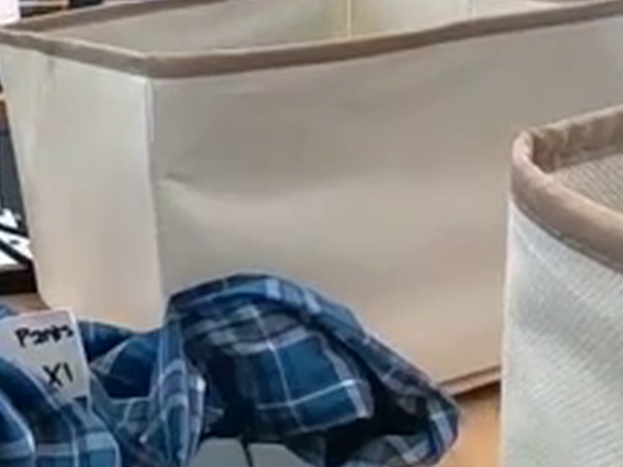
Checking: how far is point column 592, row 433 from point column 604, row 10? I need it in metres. Around 0.391m
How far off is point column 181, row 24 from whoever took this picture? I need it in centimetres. Around 73.2cm
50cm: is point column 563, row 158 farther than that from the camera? No
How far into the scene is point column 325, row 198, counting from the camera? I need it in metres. Around 0.491m
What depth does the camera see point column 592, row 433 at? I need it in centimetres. Around 20.9cm
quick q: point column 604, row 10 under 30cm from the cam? No
